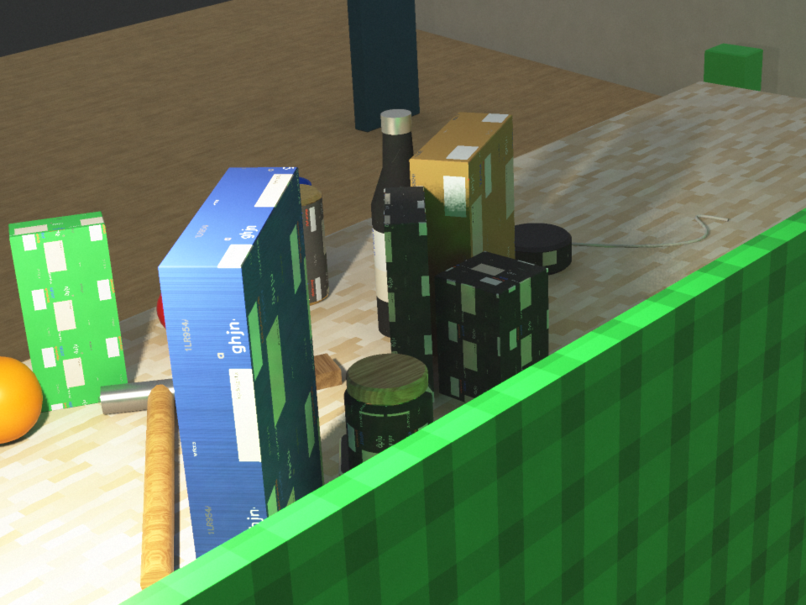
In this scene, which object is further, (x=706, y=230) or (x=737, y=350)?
(x=706, y=230)

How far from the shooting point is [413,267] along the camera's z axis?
1.25 meters

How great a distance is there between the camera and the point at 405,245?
1.24 metres

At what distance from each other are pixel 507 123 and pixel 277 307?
0.52 meters

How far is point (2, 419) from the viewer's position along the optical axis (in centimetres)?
123.7

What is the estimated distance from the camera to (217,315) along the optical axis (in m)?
0.89

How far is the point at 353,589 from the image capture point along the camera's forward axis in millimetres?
646

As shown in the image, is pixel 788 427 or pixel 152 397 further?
pixel 152 397

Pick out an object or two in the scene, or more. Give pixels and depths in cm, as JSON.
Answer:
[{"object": "box", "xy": [408, 274], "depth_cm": 125.3}]

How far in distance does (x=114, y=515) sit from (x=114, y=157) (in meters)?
3.67

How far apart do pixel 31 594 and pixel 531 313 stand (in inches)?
19.71

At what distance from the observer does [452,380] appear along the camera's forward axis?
51.36 inches

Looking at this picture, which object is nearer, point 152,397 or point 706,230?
point 152,397

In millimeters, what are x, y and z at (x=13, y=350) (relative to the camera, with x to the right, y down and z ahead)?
(-929, 115, 3337)

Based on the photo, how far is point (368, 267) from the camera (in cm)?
161.6

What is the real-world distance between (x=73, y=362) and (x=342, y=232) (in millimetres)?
492

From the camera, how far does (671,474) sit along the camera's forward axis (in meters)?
0.85

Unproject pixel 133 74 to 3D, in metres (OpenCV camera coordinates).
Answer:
(-1.098, -0.930, 5.704)
